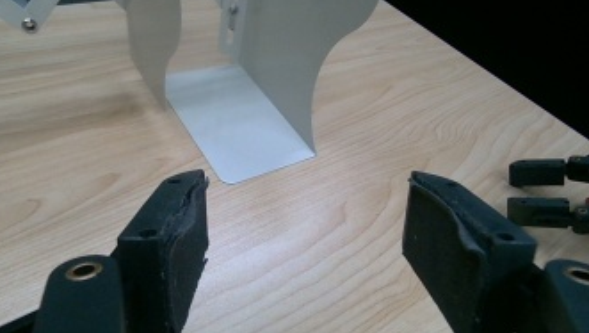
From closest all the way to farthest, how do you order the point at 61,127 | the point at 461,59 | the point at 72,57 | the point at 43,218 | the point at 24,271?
the point at 24,271 < the point at 43,218 < the point at 61,127 < the point at 72,57 < the point at 461,59

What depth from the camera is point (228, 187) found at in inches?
10.80

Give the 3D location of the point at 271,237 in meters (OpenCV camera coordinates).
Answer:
(-0.016, 0.048, 0.256)

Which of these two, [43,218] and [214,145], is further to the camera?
[214,145]

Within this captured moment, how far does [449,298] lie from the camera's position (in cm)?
8.1

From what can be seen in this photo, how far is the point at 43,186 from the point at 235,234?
12.8 centimetres

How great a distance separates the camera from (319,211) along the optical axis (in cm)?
28.2

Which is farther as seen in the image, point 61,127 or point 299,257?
point 61,127

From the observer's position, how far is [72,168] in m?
0.251

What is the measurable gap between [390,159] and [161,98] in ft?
0.648

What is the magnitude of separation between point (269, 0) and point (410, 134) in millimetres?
177

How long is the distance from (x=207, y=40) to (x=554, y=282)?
1.277 ft

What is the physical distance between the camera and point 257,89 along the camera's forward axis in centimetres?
35.8

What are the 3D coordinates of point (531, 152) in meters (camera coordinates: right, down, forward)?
(0.237, -0.014, 0.404)

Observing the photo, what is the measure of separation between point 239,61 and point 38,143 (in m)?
0.193

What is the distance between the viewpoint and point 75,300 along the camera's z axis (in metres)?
0.056

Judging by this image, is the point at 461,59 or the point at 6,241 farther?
the point at 461,59

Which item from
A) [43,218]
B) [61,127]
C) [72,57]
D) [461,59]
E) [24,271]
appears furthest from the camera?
[461,59]

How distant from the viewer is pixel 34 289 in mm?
193

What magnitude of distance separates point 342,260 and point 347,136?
0.425ft

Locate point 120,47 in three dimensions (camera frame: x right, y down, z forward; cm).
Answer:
(-16.4, -11.2, 35.3)

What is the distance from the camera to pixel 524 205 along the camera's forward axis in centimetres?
30.3

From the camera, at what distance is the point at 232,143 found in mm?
305
